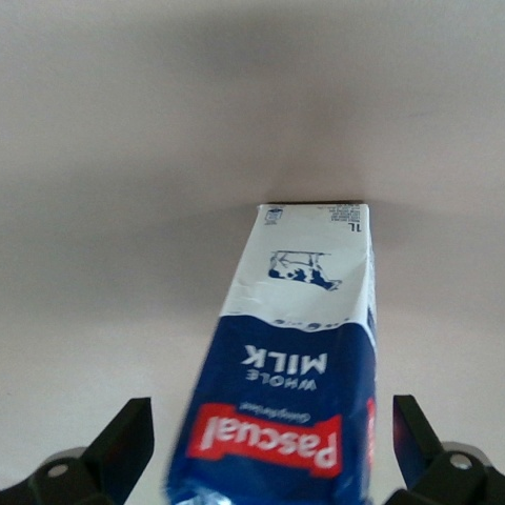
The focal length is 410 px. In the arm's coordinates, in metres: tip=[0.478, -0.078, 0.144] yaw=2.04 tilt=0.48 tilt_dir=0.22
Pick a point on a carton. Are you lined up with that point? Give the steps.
Carton: at (286, 388)
Spot straight below the gripper: (273, 402)
Offset right in the image ≈ 0.004 m
Offset up in the image ≈ 0.004 m
Image right, in the arm's axes = (cos(yaw), sin(yaw)) = (cos(2.04), sin(2.04)) = (-0.452, 0.892)
Image up, in the arm's axes = (-sin(yaw), cos(yaw)) = (-0.892, -0.452)
Move = offset right × image right + offset up × image up = 0.004 × (-0.452, 0.892) + 0.004 × (-0.892, -0.452) = (-0.005, 0.002) m
New position = tip + move = (0.478, -0.078) + (-0.005, 0.002) = (0.473, -0.076) m
Length of the move = √((-0.005)² + 0.002²) = 0.005 m
Lined up (within 0.02 m)? 0.005 < 0.02, so yes
